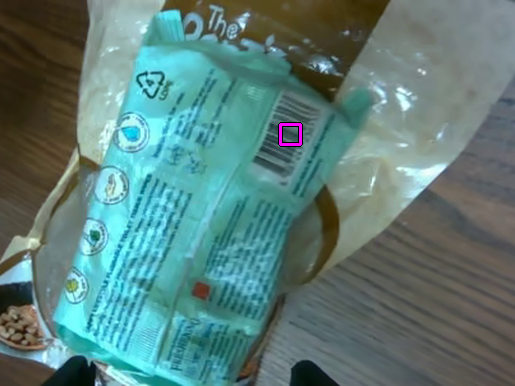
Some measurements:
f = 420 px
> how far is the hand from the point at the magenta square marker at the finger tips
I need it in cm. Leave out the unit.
8
